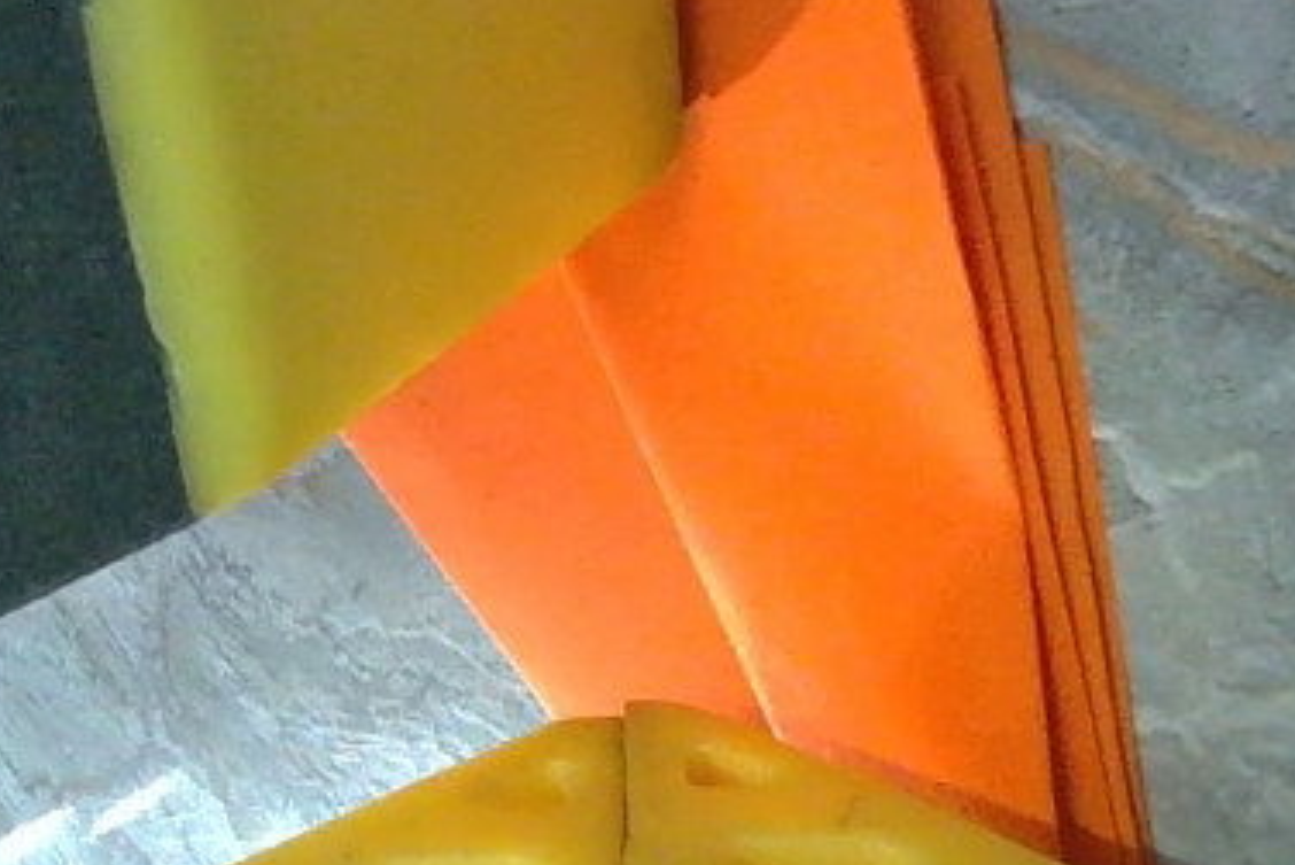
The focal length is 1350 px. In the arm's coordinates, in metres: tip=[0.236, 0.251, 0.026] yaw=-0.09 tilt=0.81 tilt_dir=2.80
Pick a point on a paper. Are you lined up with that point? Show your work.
Paper: pixel (797, 29)
Where the gripper would land if lowered vertically: (733, 712)
Gap right in the picture ~ 0.007 m
Gap up in the picture ~ 0.052 m
Picture right, in the arm's axes = (cos(yaw), sin(yaw)) = (cos(-0.09), sin(-0.09)) = (0.996, -0.090)
Picture up, in the arm's axes = (-sin(yaw), cos(yaw)) = (0.090, 0.996)
Move = gap right * picture right + gap up * picture up = 0.007 * (0.996, -0.090) + 0.052 * (0.090, 0.996) = (0.012, 0.051) m
Target = tip + move = (0.236, 0.251) + (0.012, 0.051) = (0.248, 0.302) m
Distance to move = sqrt(0.012**2 + 0.051**2) = 0.052 m
Lined up (within 0.02 m)? 0.052 >= 0.02, so no
